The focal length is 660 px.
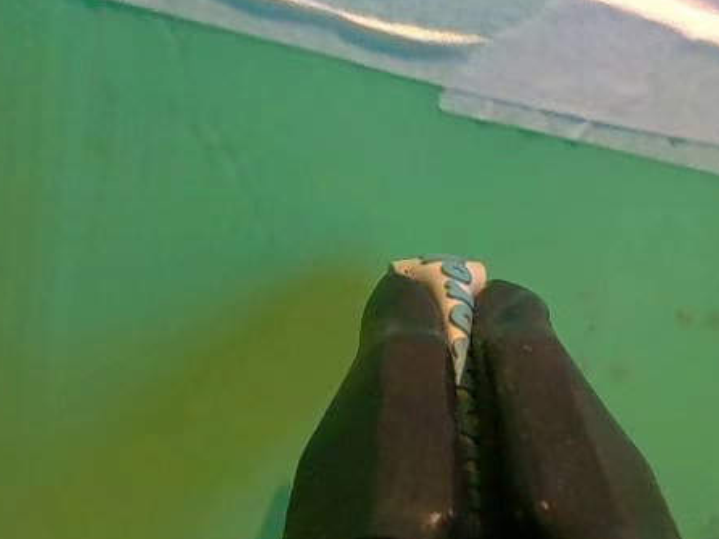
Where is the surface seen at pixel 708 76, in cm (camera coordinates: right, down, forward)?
(7.6, -4.2, 13.8)

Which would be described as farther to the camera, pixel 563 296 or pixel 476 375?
pixel 563 296

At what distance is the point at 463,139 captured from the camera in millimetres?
125

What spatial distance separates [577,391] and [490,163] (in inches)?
2.71

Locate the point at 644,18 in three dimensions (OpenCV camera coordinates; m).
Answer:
(0.058, -0.051, 0.129)

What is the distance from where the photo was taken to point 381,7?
11.1cm

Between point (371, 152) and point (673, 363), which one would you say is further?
point (673, 363)

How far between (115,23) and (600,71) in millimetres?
90

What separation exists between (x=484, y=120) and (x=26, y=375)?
0.09m

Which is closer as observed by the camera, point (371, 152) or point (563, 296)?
point (371, 152)

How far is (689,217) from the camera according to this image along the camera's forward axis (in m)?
0.15

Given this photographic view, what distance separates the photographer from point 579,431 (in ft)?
0.21

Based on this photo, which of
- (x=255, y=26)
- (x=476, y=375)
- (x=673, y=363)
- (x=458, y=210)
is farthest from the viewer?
(x=673, y=363)

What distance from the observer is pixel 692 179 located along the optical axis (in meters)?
0.15

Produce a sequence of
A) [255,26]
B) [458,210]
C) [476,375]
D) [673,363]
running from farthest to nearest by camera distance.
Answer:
1. [673,363]
2. [458,210]
3. [255,26]
4. [476,375]

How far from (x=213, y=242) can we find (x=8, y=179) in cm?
3.2

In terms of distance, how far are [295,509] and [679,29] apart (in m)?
0.12

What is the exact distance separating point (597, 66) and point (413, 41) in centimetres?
4.1

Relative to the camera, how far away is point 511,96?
0.12 m

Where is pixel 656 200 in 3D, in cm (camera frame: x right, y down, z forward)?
(6.8, -1.6, 14.7)

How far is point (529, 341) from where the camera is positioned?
0.248 ft

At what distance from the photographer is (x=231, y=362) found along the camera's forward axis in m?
0.13

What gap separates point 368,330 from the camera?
0.09 metres
